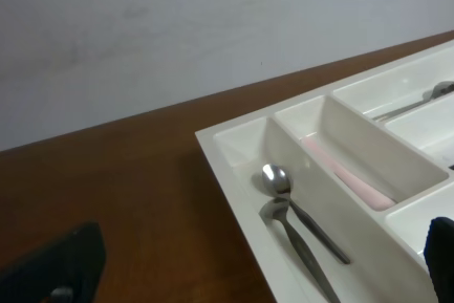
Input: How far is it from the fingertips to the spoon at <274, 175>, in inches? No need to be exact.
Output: 11 in.
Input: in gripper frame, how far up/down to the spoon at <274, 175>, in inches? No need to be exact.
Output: Down by 6 in.
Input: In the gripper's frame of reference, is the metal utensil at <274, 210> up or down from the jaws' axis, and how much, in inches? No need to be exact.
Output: Down by 6 in.
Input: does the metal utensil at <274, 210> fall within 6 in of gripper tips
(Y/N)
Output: N.
